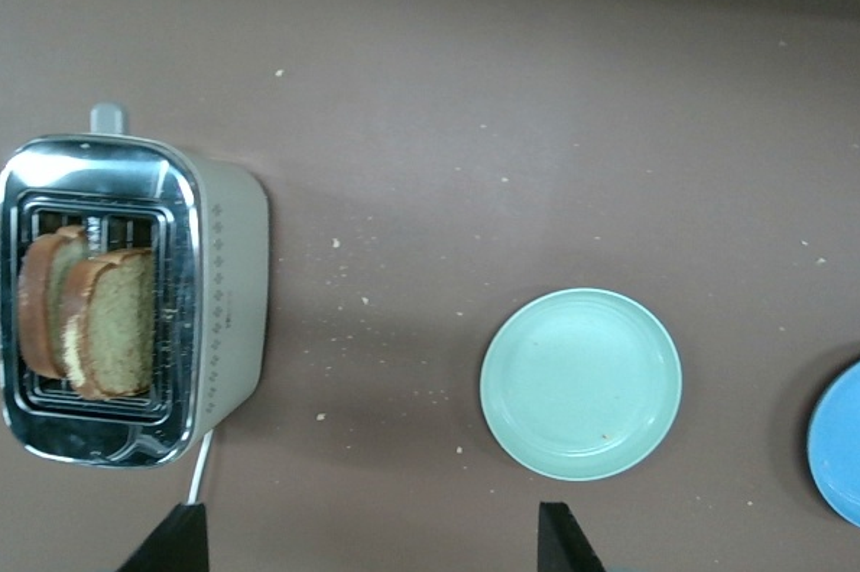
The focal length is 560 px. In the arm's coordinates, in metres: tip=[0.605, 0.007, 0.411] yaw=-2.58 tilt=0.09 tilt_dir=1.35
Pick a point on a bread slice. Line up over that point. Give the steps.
Bread slice: pixel (109, 288)
Going straight down, the gripper lands at: (427, 299)
Offset right in the image: about -0.213 m
Offset up in the image: about 0.042 m
Image right, in the arm's axes = (cos(yaw), sin(yaw)) = (cos(-2.58), sin(-2.58)) = (-0.846, -0.533)
Image up, in the arm's axes = (-sin(yaw), cos(yaw)) = (0.533, -0.846)
Move = offset right * image right + offset up * image up = -0.213 * (-0.846, -0.533) + 0.042 * (0.533, -0.846) = (0.203, 0.078) m
Goal = tip + move = (0.605, 0.007) + (0.203, 0.078) = (0.808, 0.085) m
Length of the move = sqrt(0.203^2 + 0.078^2) = 0.217 m
Lined up before moving (within 0.02 m)? 0.217 >= 0.02, so no
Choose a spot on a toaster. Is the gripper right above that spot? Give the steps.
Toaster: pixel (138, 194)
Going straight down, the gripper lands at: (427, 299)
Offset right in the image: about -0.197 m
Offset up in the image: about 0.106 m
Image right, in the arm's axes = (cos(yaw), sin(yaw)) = (cos(-2.58), sin(-2.58)) = (-0.846, -0.533)
Image up, in the arm's axes = (-sin(yaw), cos(yaw)) = (0.533, -0.846)
Move = offset right * image right + offset up * image up = -0.197 * (-0.846, -0.533) + 0.106 * (0.533, -0.846) = (0.223, 0.015) m
Goal = tip + move = (0.605, 0.007) + (0.223, 0.015) = (0.828, 0.022) m
Length of the move = sqrt(0.223^2 + 0.015^2) = 0.224 m
Lined up (within 0.02 m)? 0.224 >= 0.02, so no
